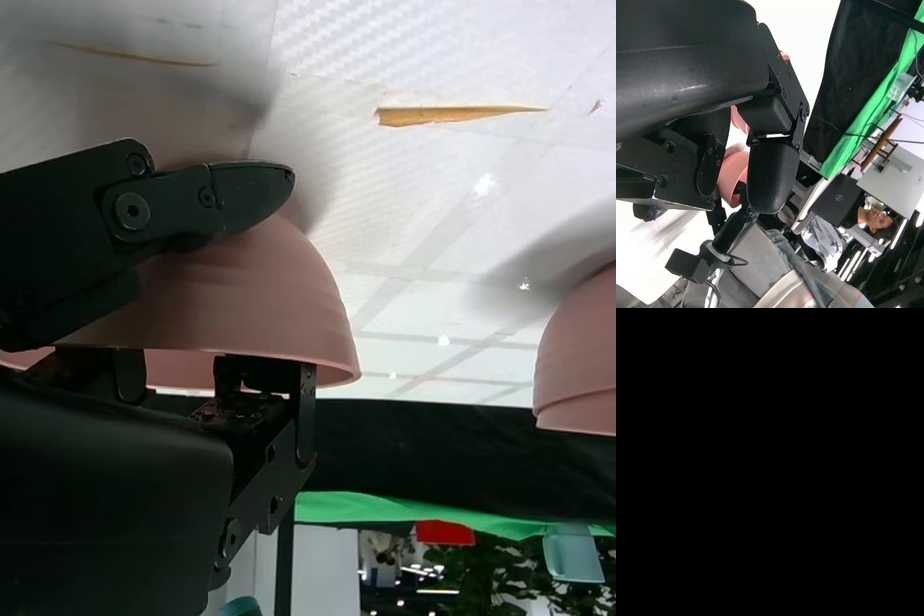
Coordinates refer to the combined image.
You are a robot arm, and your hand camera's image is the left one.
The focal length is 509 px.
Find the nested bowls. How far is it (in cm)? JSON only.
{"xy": [598, 361], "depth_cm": 19.2}
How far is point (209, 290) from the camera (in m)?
0.12
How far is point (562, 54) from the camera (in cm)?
12.0
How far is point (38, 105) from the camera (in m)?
0.14
